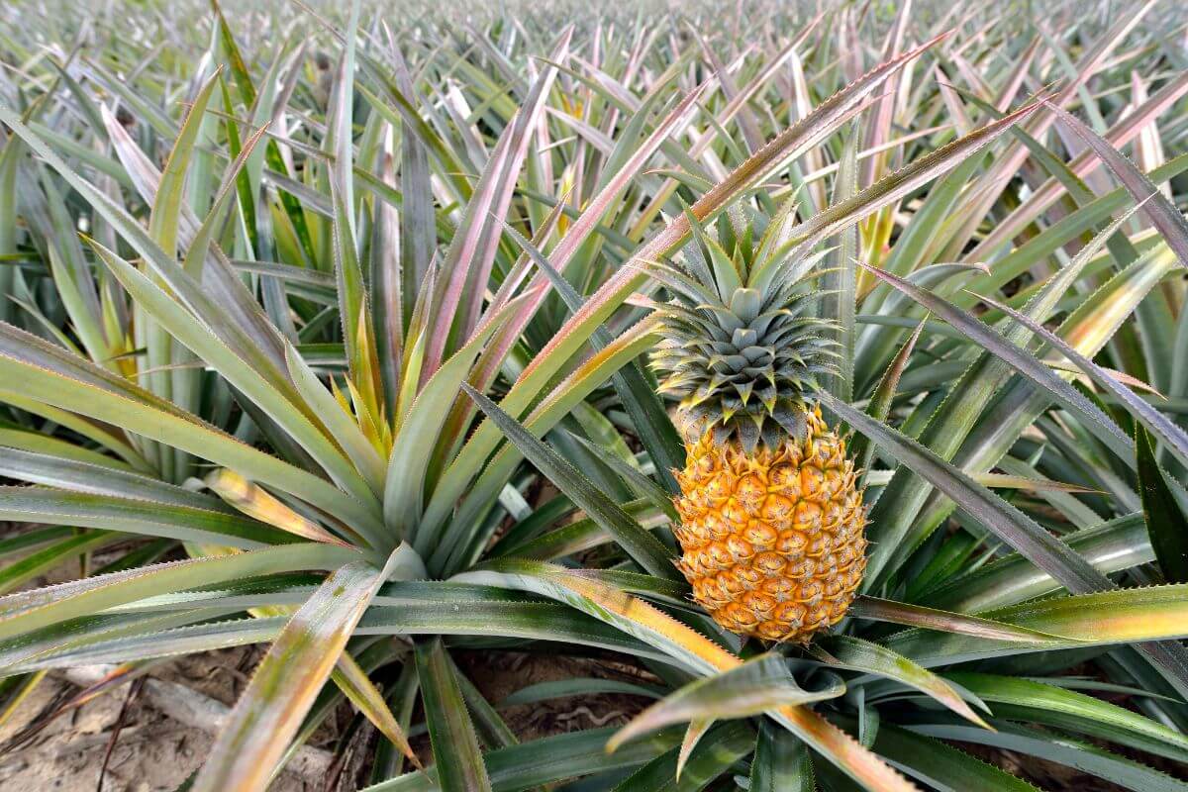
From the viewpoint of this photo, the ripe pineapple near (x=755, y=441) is 56.9 cm away.
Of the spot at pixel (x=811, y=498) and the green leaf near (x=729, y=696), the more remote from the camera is the spot at pixel (x=811, y=498).
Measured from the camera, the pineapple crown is 56.0 cm away.
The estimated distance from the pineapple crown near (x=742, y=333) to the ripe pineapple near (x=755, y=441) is 7.5 cm.
